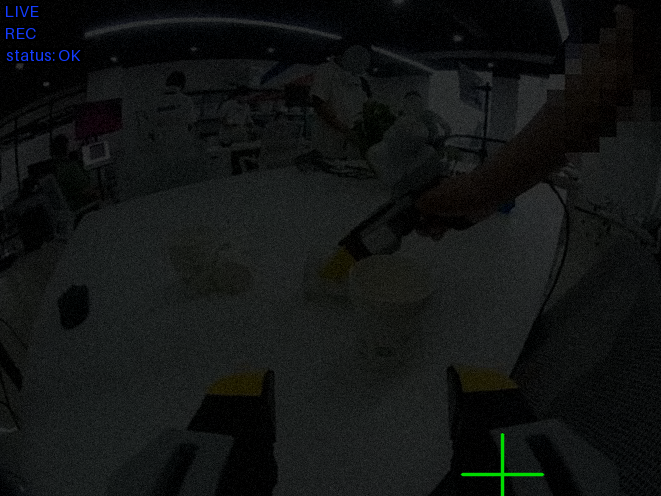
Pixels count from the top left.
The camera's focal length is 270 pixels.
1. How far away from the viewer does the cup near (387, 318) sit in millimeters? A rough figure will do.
around 203mm
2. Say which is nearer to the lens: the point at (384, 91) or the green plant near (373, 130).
the green plant near (373, 130)
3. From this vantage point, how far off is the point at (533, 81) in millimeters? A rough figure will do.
around 3509mm
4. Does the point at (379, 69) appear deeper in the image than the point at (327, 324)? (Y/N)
Y
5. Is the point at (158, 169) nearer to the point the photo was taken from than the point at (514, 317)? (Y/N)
N
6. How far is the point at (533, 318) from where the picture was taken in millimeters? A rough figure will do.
around 292mm
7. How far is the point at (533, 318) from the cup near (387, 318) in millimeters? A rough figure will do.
around 257mm
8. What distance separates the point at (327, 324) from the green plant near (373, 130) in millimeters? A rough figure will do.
around 701mm
